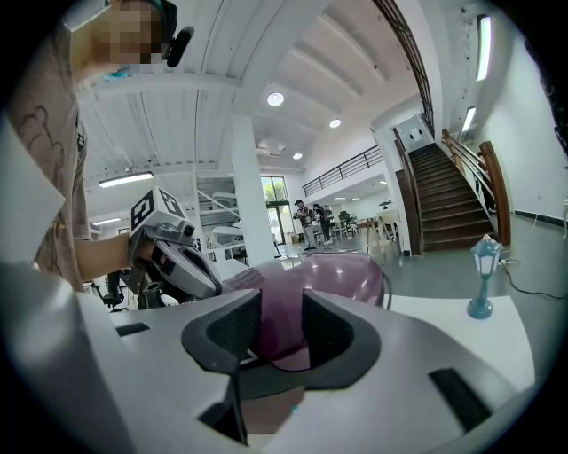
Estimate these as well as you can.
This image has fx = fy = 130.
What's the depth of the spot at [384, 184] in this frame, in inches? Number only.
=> 231.0
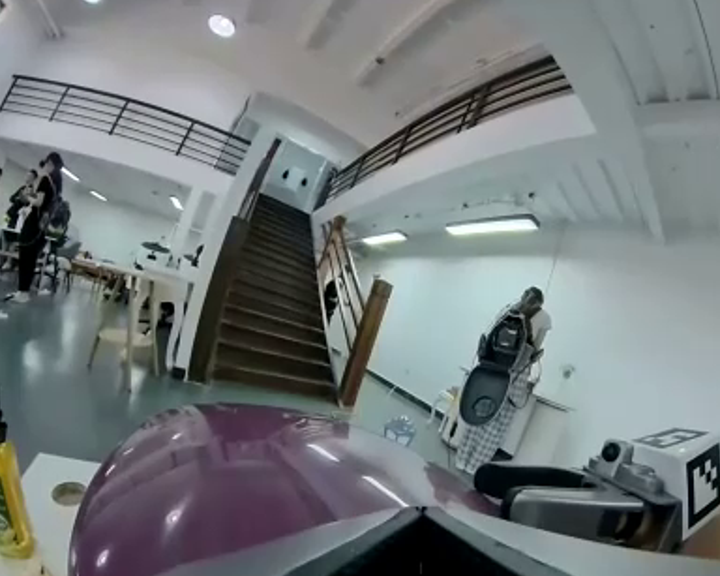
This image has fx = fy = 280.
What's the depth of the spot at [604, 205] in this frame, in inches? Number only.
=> 83.0
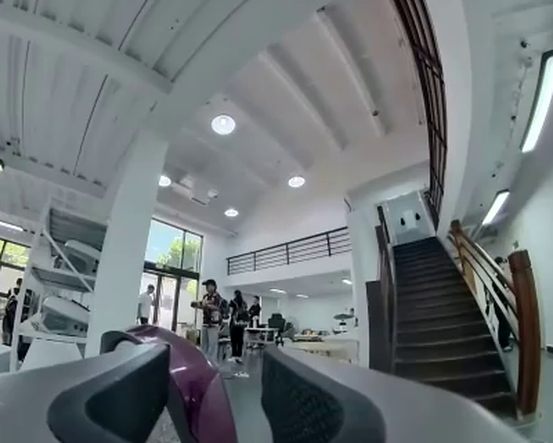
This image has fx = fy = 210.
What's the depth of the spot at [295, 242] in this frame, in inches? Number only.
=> 291.4
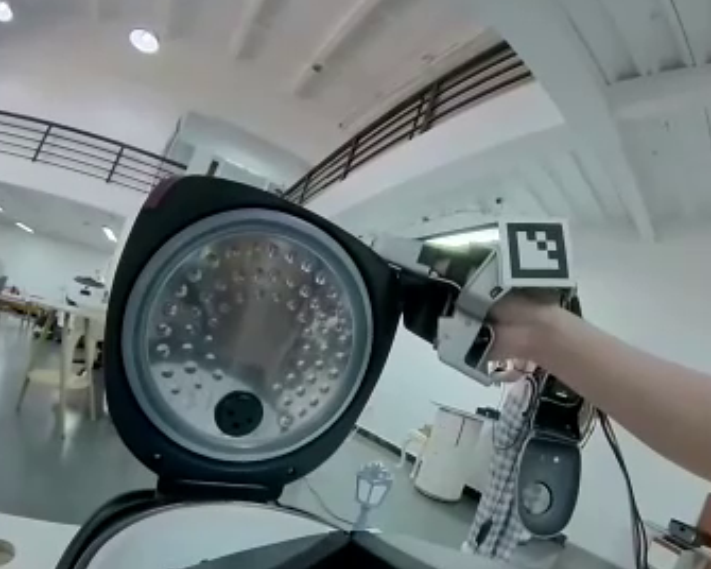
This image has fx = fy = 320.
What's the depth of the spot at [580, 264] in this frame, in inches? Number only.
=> 98.8
